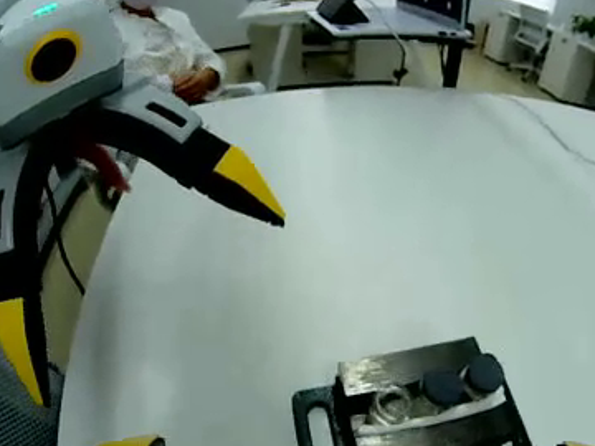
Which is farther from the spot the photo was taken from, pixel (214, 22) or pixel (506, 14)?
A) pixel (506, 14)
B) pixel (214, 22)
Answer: B
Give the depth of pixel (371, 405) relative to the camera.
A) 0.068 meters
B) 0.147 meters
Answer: B
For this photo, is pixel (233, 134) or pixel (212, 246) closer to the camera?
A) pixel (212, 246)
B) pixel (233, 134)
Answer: A
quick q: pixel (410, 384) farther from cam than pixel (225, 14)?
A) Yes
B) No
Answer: B
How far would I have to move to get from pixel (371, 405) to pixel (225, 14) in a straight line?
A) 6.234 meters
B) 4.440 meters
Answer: B
